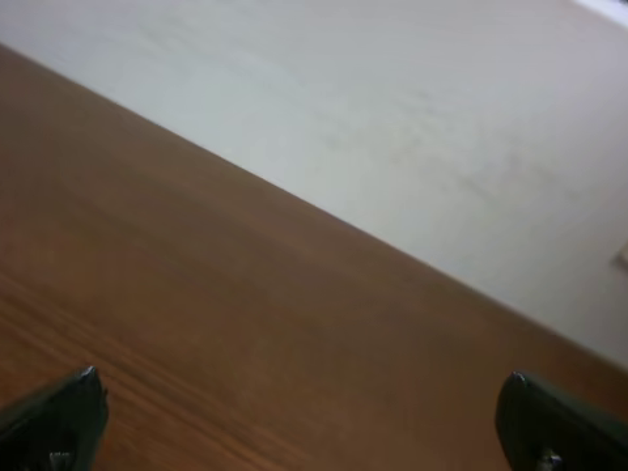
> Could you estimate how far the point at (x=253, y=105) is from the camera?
59.6 centimetres
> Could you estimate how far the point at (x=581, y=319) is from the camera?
62.7 centimetres
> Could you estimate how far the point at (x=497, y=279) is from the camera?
62.7 centimetres
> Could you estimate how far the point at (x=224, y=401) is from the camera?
29.0 centimetres
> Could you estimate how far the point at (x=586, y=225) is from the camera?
57.3 centimetres
